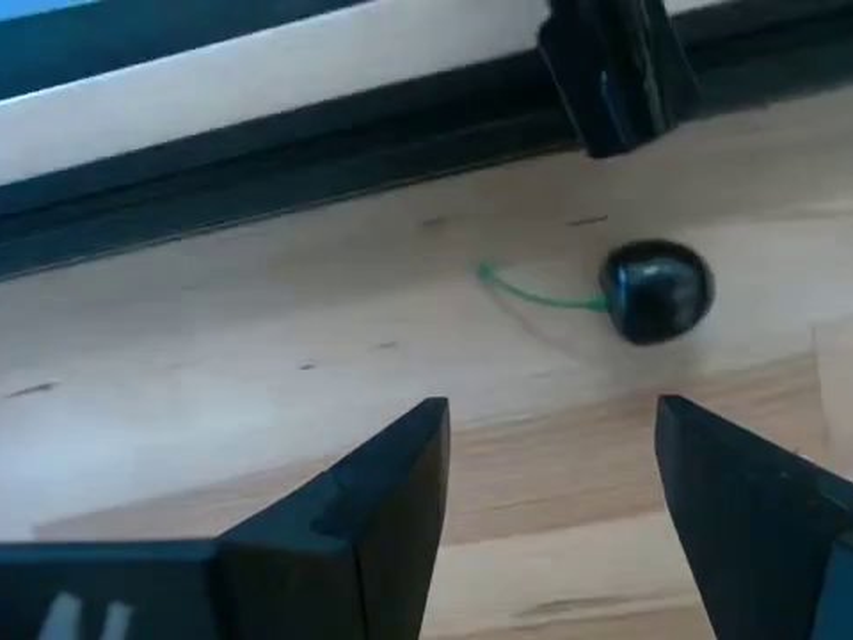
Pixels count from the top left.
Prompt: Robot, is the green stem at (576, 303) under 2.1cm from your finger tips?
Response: No.

